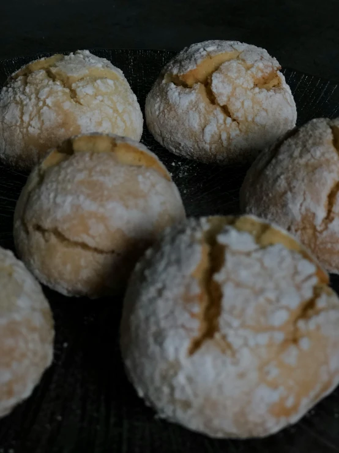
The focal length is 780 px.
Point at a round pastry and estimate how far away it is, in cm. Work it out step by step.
Pixel: (93, 213)
Edge pixels: (33, 273), (152, 153)
Apparent size = sqrt((152 - 33)^2 + (273 - 153)^2) = 169 px
True size ≈ 4.3 cm
Depth = focal length * true size / apparent size = 780 * 4.3 / 169 = 19.8 cm
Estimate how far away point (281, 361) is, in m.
0.17
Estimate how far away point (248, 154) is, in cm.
25.2
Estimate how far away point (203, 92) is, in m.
0.25
